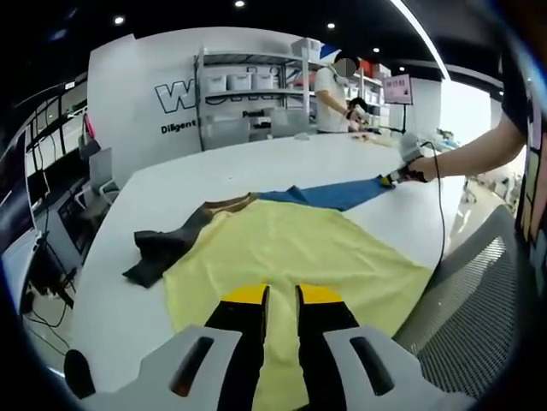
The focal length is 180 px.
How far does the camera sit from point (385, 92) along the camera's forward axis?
1.74 meters

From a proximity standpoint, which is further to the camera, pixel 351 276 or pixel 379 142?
pixel 379 142

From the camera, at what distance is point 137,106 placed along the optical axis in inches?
64.54

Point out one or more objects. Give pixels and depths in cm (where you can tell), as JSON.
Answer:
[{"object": "grey mesh chair", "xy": [479, 300]}, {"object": "white table", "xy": [214, 167], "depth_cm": 71.7}, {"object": "yellow garment", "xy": [282, 248], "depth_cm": 29.4}, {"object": "person", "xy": [329, 94], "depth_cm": 128.2}, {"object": "dark brown sleeve", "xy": [158, 253], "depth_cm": 25.0}, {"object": "blue sleeve", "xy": [338, 194], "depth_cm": 45.2}]

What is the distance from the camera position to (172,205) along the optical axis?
17.64 inches

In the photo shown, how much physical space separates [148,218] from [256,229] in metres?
0.31

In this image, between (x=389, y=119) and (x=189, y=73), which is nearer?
(x=189, y=73)

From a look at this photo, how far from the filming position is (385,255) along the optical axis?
0.851ft

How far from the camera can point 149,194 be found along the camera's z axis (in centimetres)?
52.2

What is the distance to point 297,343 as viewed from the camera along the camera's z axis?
0.511ft

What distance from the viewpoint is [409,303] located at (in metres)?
0.17

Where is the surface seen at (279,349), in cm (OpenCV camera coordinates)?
(0.2, 15.6, 15.0)

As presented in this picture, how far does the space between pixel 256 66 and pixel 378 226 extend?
3.10 m

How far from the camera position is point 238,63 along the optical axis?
7.029 ft

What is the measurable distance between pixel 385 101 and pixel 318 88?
1220 millimetres

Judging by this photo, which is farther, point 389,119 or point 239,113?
point 389,119

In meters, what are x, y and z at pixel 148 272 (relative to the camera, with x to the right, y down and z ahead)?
(-0.206, 0.107, 0.219)

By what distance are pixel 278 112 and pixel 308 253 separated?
7.798 feet
